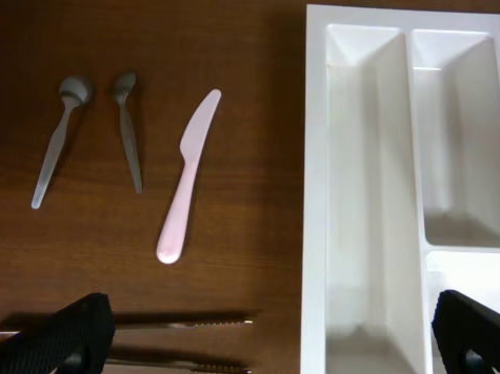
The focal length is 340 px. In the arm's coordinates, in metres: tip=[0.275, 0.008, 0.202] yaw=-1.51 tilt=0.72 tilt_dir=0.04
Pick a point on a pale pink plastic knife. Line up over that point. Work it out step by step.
Pale pink plastic knife: pixel (187, 180)
Spot straight below the gripper: (268, 290)
Offset right in the picture: about -0.076 m
Offset up in the picture: about 0.098 m
Picture right, in the arm's axes = (cos(yaw), sin(yaw)) = (cos(-1.51), sin(-1.51)) = (0.061, -0.998)
Picture up, in the arm's axes = (-sin(yaw), cos(yaw)) = (0.998, 0.061)
Move = offset right * picture right + offset up * picture up = -0.076 * (0.061, -0.998) + 0.098 * (0.998, 0.061) = (0.093, 0.082) m
Target = tip + move = (0.275, 0.008) + (0.093, 0.082) = (0.368, 0.090) m
Length of the move = sqrt(0.093^2 + 0.082^2) = 0.124 m
Lined up before the move (within 0.02 m)? 0.124 >= 0.02, so no
